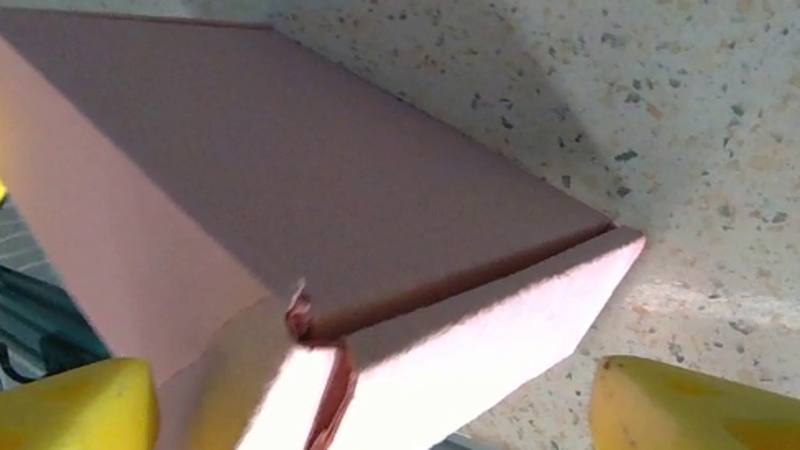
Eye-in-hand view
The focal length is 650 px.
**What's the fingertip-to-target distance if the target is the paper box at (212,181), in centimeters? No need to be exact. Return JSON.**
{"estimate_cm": 5}

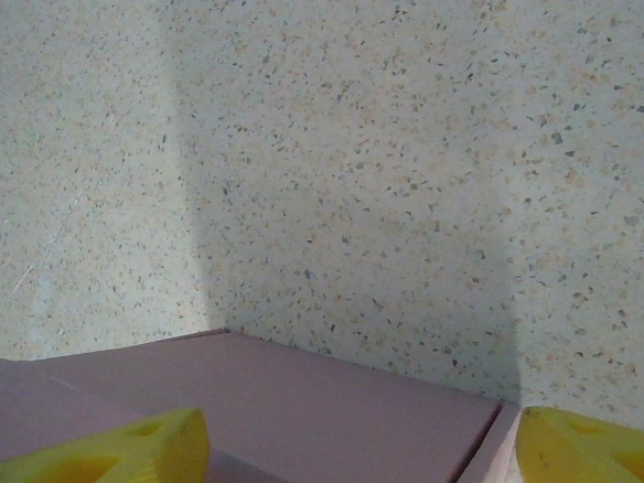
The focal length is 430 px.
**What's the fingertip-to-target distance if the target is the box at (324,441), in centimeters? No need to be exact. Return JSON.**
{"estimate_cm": 3}

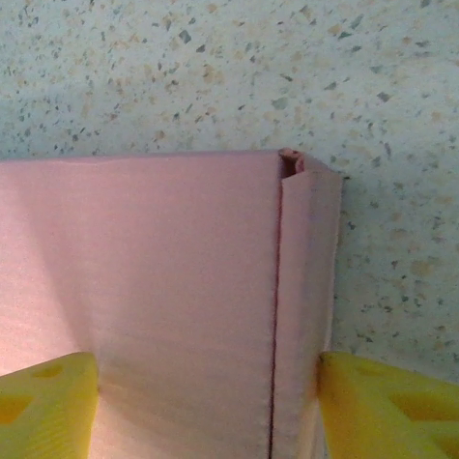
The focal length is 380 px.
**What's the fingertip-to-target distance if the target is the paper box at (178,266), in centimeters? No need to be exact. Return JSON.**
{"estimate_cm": 3}

